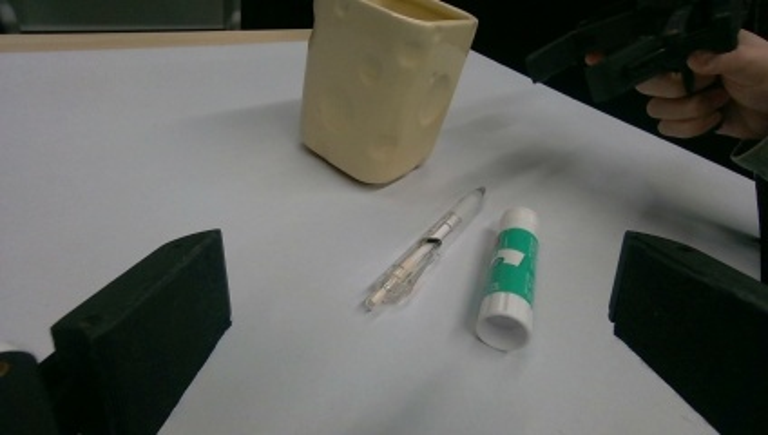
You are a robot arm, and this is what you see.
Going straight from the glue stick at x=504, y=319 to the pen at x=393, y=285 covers 56 millimetres.
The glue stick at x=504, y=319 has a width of 23 millimetres.
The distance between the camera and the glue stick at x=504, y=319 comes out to 183 millimetres.
